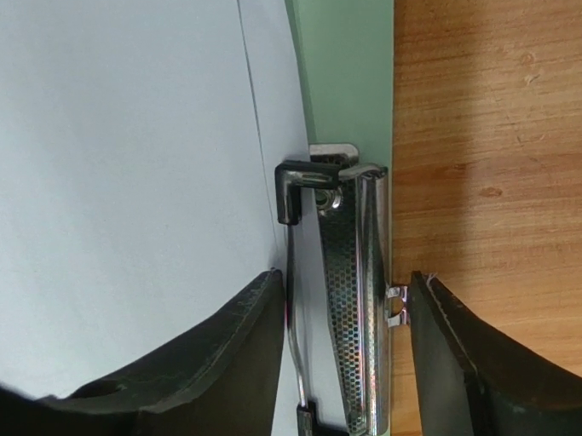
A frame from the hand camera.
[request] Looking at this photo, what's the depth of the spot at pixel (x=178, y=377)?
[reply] 81 millimeters
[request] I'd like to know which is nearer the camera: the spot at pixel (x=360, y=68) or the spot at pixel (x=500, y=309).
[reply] the spot at pixel (x=360, y=68)
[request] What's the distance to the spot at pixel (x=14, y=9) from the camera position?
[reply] 128 millimeters
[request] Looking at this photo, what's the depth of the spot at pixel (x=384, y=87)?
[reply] 126 millimeters
